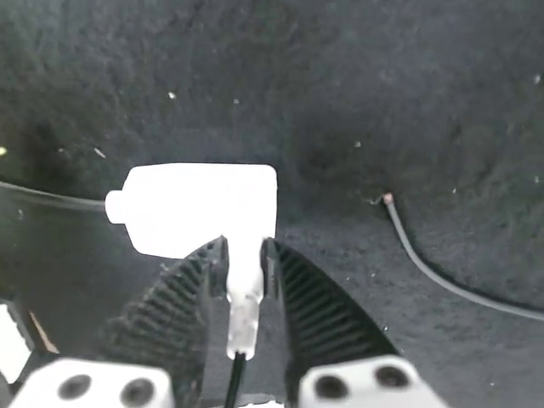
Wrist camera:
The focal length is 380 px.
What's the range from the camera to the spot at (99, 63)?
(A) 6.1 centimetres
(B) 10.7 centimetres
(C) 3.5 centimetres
B

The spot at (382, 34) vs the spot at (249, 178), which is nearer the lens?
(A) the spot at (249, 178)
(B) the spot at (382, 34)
B

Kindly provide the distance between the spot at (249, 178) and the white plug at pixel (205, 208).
1.8 centimetres

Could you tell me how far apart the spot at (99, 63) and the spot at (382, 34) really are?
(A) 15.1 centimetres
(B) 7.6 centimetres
B

